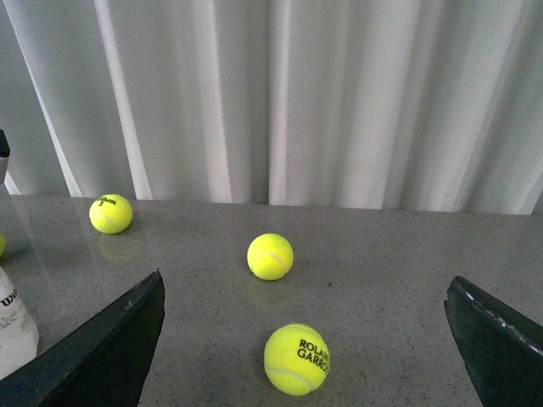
Which has the larger depth value, the surface at x=501, y=28 or the surface at x=280, y=387? -> the surface at x=501, y=28
The tennis can at x=13, y=321 is less than 20 centimetres from camera, true? -> nope
Compare the ball at x=296, y=359 with the surface at x=230, y=253: which one is closer to the camera? -> the ball at x=296, y=359
Which of the surface at x=90, y=87 and the surface at x=221, y=381 is at the greater distance from the camera? -> the surface at x=90, y=87
